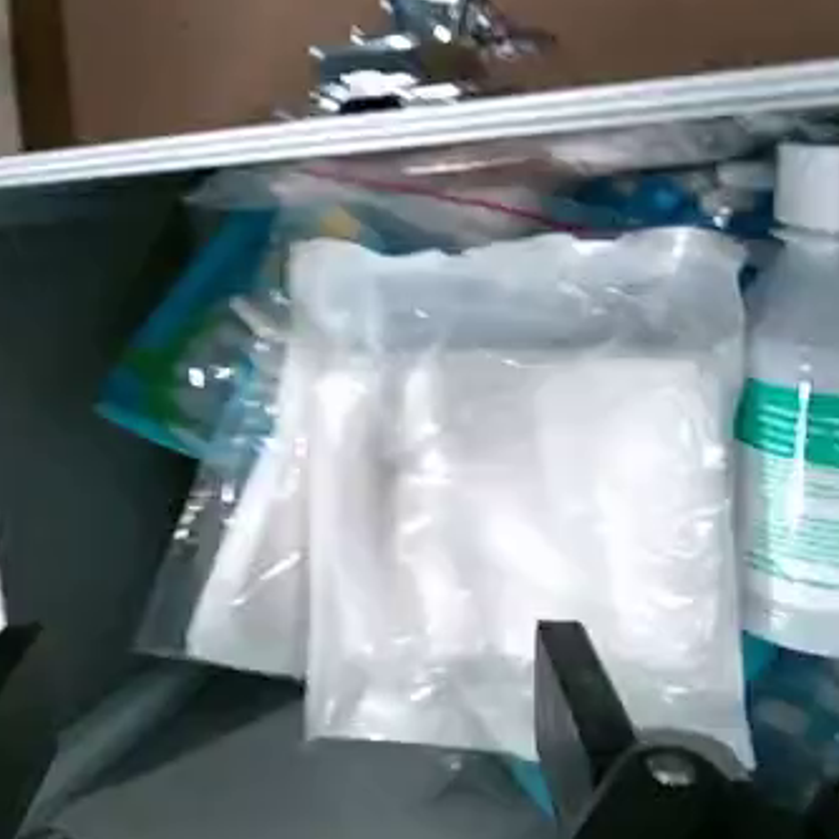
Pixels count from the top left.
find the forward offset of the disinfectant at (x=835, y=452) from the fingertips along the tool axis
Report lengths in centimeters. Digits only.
3
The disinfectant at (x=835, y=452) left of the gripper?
no
